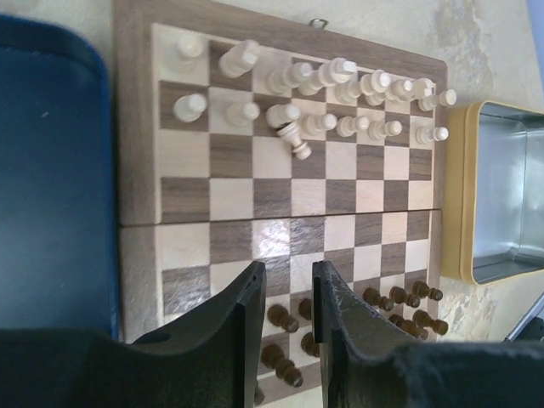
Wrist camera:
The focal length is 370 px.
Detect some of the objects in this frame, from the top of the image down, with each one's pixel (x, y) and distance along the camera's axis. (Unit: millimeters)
1. white chess piece: [240, 59], 214 mm
2. white chess piece: [278, 82], 247 mm
3. white chess piece: [189, 108], 218 mm
4. white chess piece: [238, 114], 232 mm
5. white chess piece: [277, 116], 253 mm
6. white chess piece: [313, 125], 270 mm
7. white chess piece: [347, 126], 286 mm
8. white chess piece: [379, 130], 301 mm
9. white chess piece: [290, 133], 256 mm
10. white chess piece: [425, 134], 332 mm
11. wooden chessboard: [208, 189], 241 mm
12. brown chess piece: [419, 288], 349 mm
13. brown chess piece: [398, 295], 333 mm
14. brown chess piece: [305, 305], 284 mm
15. brown chess piece: [278, 315], 269 mm
16. brown chess piece: [421, 318], 352 mm
17. brown chess piece: [273, 356], 266 mm

